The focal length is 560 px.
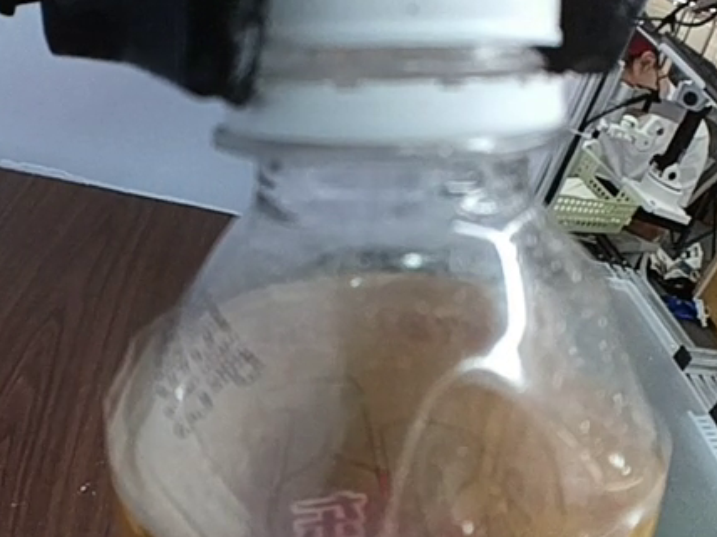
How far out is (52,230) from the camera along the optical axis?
0.581 m

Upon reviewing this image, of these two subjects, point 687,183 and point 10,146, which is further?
point 687,183

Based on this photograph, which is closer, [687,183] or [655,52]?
[655,52]

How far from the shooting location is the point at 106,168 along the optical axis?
70.1 cm

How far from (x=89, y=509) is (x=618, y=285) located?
831mm

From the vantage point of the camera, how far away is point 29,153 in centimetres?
67.6

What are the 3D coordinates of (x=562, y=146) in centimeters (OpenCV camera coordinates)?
(28.6, -17.0, 74.4)

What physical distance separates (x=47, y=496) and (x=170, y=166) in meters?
0.476

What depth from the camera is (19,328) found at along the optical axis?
452 mm

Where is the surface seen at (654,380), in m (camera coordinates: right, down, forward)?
(0.390, 0.151, 0.668)

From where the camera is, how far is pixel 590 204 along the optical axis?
3.226 feet

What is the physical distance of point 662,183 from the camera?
123.2cm

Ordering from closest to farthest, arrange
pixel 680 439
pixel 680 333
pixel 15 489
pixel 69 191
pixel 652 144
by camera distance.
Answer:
pixel 15 489 < pixel 680 439 < pixel 69 191 < pixel 680 333 < pixel 652 144

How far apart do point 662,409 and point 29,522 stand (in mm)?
680

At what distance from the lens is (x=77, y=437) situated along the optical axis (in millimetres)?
386

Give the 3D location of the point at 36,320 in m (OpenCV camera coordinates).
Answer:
(-0.300, 0.050, 0.466)

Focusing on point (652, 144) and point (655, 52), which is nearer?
point (655, 52)

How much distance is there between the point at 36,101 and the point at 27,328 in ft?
1.165

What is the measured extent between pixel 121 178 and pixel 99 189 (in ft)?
0.136

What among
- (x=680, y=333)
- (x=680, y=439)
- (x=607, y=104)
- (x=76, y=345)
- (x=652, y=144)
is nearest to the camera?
(x=76, y=345)

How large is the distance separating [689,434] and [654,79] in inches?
19.30

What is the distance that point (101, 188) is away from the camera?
68.0cm

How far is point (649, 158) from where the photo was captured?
120.7cm
